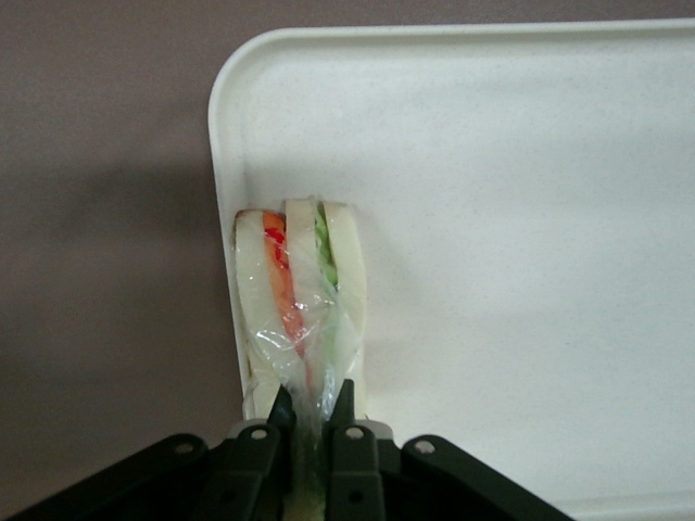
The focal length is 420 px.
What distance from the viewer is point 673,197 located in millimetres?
198

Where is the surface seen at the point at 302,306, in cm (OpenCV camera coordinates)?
(-1.7, 1.4, 14.9)

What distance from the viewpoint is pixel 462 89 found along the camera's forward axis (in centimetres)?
17.7

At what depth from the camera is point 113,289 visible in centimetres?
19.1

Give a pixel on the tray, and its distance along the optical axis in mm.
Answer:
[521, 218], 195 mm

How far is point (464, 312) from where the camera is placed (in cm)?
20.7

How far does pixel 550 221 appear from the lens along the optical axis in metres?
0.197

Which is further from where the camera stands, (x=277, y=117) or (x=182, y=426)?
(x=182, y=426)

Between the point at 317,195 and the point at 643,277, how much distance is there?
0.166m

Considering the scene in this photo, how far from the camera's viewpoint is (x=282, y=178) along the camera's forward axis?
181mm

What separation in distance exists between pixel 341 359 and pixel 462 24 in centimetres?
14.2

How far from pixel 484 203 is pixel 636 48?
89 millimetres

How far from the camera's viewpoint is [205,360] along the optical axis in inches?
8.06

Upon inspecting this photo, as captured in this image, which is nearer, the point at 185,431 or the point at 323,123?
the point at 323,123

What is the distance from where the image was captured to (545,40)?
0.174 meters

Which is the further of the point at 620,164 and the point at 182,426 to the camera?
the point at 182,426

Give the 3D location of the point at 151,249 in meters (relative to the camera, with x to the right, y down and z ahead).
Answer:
(-0.089, -0.008, 0.187)
